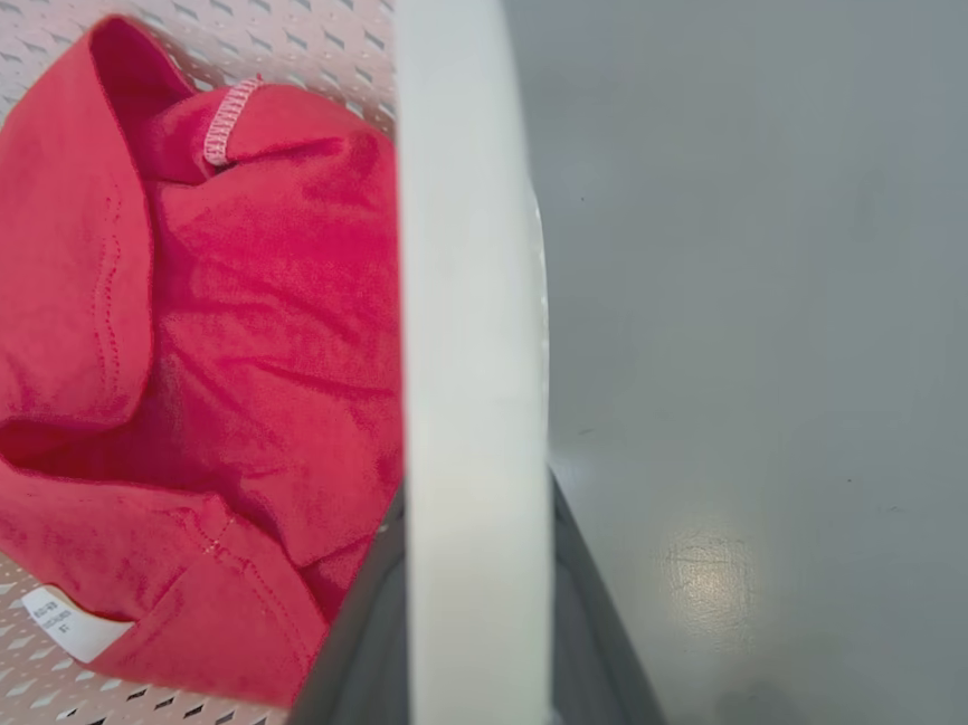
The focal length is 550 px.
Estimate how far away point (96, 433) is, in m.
0.157
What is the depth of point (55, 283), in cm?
15.2
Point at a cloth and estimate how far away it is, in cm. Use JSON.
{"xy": [163, 345], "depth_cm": 15.5}
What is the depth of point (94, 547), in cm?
15.8
